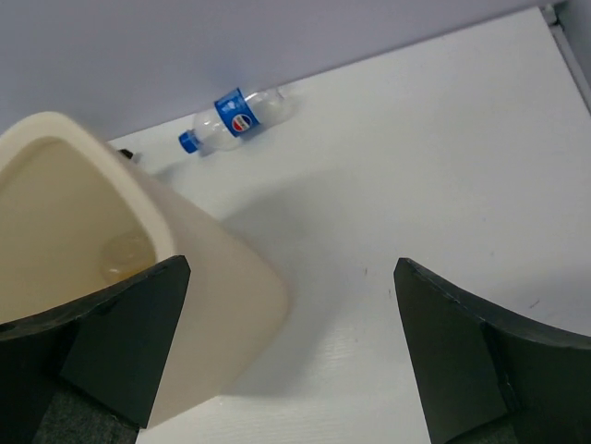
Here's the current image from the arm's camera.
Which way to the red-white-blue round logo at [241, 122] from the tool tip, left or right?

left

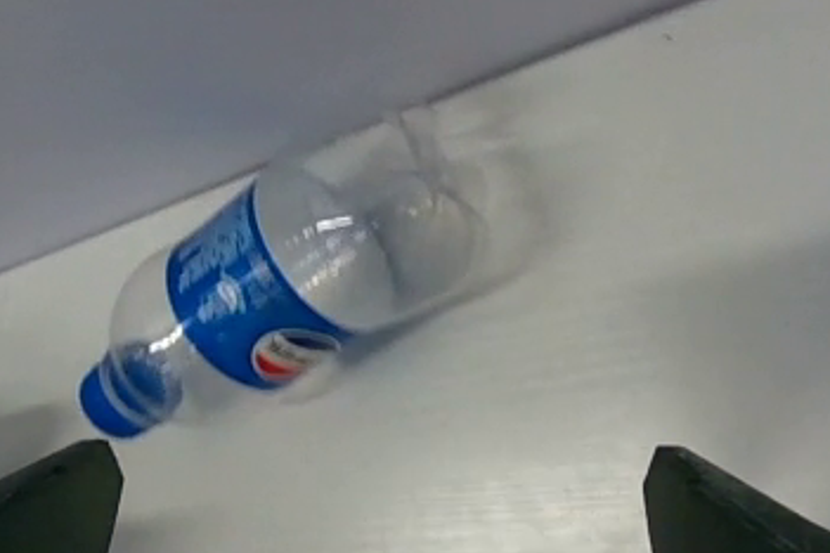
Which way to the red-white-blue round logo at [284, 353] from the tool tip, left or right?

left

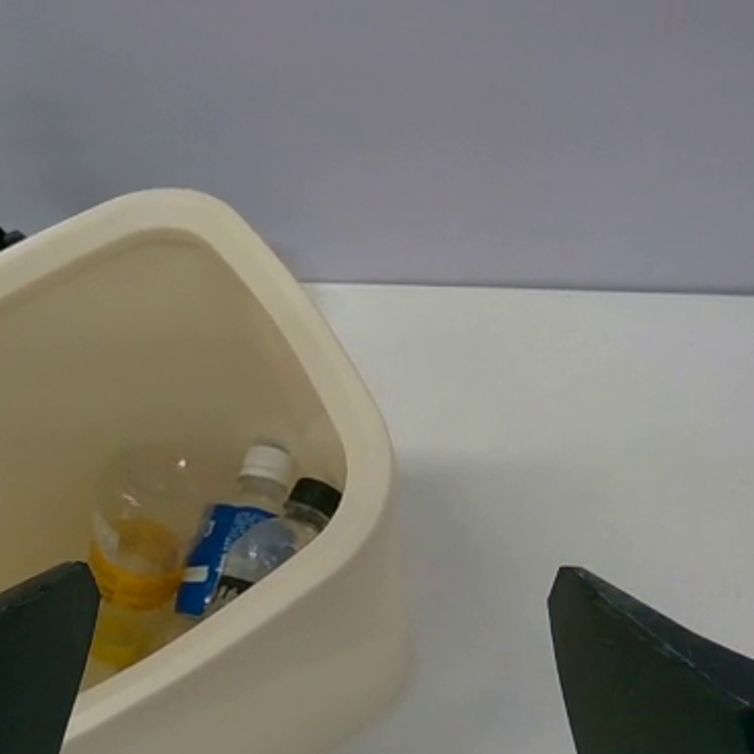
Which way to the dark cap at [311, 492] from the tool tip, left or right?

left

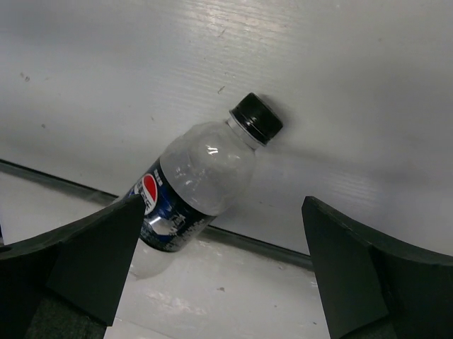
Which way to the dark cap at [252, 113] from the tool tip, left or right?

right

